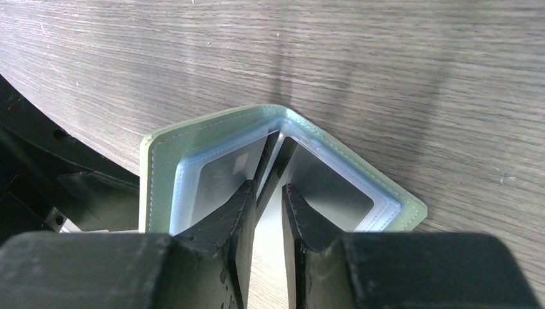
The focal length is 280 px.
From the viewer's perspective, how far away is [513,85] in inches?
3.65

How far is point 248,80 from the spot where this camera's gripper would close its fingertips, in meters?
0.060

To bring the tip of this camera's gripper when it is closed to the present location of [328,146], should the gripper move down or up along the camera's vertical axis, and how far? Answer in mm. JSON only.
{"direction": "up", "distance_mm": 21}

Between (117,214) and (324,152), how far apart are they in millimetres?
119

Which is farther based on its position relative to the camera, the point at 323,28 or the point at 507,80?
the point at 323,28

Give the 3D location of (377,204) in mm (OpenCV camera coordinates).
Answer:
(50, 23, 133)

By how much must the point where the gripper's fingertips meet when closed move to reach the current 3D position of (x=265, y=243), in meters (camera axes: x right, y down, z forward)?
(-0.003, 0.044, 0.044)

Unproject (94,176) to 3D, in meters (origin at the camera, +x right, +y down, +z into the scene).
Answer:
(-0.088, 0.010, 0.135)

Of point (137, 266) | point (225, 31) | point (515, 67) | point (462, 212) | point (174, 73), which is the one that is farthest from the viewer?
point (174, 73)

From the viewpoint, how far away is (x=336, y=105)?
131 millimetres

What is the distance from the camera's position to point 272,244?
0.622 ft

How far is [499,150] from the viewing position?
0.331ft

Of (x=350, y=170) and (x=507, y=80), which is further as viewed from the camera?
(x=350, y=170)

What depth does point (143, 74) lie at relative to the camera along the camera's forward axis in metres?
0.208

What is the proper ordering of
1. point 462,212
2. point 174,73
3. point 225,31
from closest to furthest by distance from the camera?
1. point 462,212
2. point 225,31
3. point 174,73

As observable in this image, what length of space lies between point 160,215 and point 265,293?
0.140 metres

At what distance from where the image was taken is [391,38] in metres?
0.108

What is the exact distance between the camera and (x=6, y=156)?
125 millimetres

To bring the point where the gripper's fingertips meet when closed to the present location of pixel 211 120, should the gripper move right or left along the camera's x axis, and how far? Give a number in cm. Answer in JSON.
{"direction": "left", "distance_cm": 2.2}

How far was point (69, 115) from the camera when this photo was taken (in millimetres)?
316

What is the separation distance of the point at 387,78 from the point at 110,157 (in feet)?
0.929

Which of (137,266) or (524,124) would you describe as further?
(524,124)

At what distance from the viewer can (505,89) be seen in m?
0.094

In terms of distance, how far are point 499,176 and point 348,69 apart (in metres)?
0.072

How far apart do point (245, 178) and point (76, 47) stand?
22.4 centimetres

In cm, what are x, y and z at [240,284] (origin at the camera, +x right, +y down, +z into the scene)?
(-1.0, 4.0, 8.6)

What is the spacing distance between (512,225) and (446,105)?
53 mm
